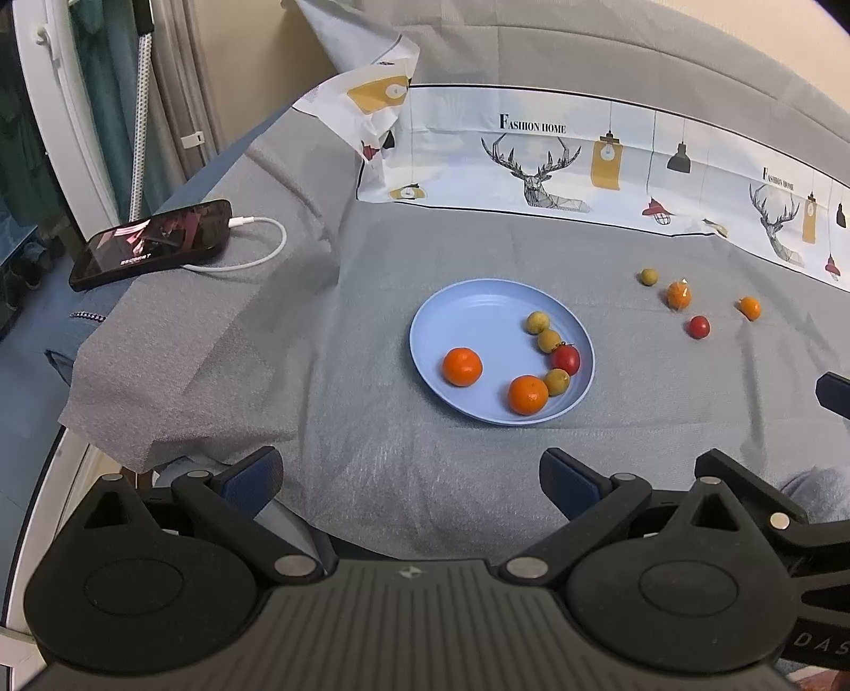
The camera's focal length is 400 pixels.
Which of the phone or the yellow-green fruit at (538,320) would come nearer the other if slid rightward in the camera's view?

The phone.

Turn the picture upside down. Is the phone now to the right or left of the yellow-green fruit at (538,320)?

Right.

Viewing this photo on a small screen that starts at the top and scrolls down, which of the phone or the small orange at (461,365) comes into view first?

The phone.

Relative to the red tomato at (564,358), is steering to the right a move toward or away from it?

Toward.

